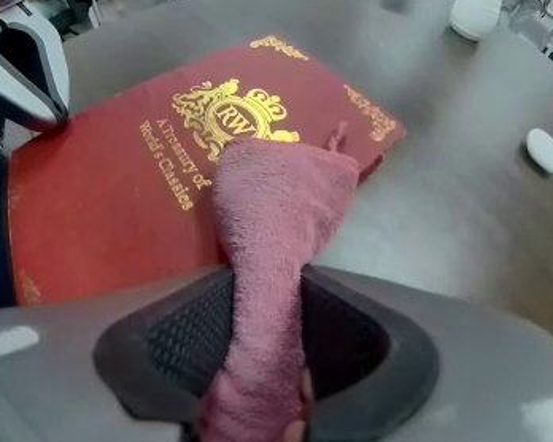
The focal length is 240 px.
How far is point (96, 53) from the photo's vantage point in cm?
23.7

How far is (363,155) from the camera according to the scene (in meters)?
0.148

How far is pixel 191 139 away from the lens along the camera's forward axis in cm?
14.8

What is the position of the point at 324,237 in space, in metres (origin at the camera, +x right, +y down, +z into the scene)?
(0.023, 0.008, 0.115)

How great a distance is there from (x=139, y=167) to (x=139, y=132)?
0.031 m

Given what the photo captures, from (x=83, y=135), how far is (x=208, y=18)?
300 mm

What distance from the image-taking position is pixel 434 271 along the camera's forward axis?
0.579 feet

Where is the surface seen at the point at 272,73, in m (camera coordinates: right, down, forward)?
(-0.003, -0.120, 0.172)

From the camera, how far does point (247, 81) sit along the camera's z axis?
168 millimetres

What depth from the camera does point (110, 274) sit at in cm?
11.3

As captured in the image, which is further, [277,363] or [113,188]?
[113,188]

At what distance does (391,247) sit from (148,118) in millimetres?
208

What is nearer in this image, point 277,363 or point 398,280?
point 277,363

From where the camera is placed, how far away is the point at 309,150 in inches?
4.53

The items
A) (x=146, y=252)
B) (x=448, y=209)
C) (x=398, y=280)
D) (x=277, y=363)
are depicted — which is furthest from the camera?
(x=448, y=209)

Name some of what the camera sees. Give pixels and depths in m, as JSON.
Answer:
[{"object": "pink cloth", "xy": [264, 217], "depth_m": 0.106}, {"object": "cover", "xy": [156, 162], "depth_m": 0.140}]

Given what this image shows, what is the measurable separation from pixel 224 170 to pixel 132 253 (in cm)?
6.6

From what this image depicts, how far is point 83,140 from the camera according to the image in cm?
14.0
